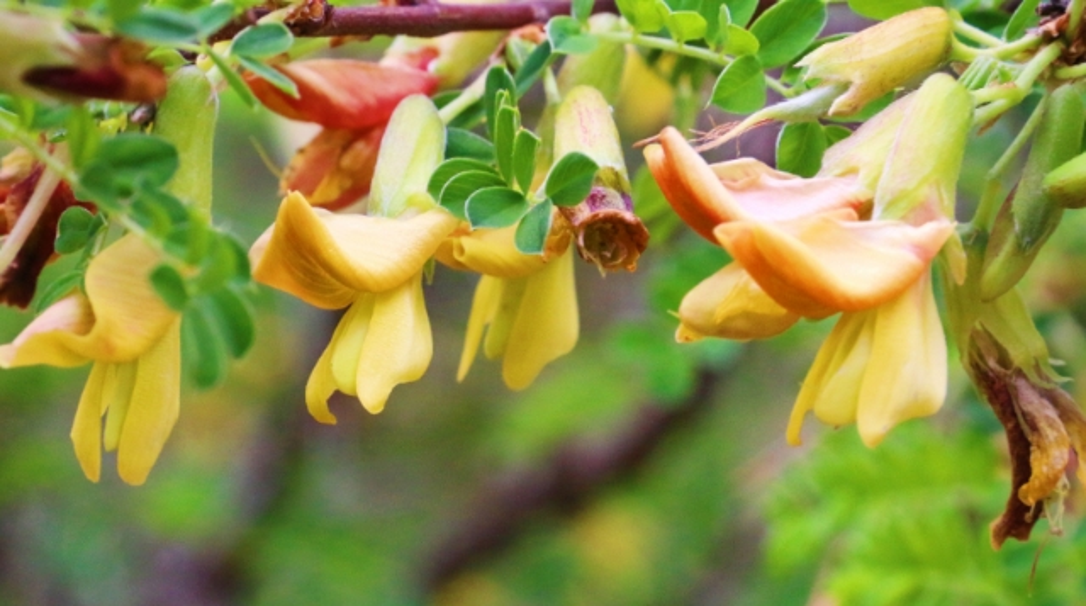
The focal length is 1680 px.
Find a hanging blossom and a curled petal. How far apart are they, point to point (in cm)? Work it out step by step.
Hanging blossom: pixel (835, 255), depth ~ 12.0 cm
Curled petal: pixel (834, 260), depth ~ 12.0 cm
Gap across the image ~ 0.0 cm
Depth gap = 12.0 - 12.0 = 0.0 cm
Straight-line distance = sqrt(gap across the image**2 + depth gap**2) = sqrt(0.0**2 + 0.0**2) = 0.0 cm
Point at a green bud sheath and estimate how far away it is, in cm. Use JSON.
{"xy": [1032, 196], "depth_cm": 13.5}
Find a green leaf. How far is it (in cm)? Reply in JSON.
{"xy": [202, 345], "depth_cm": 11.9}
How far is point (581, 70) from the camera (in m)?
0.16
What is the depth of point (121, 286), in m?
0.13
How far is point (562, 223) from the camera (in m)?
0.14
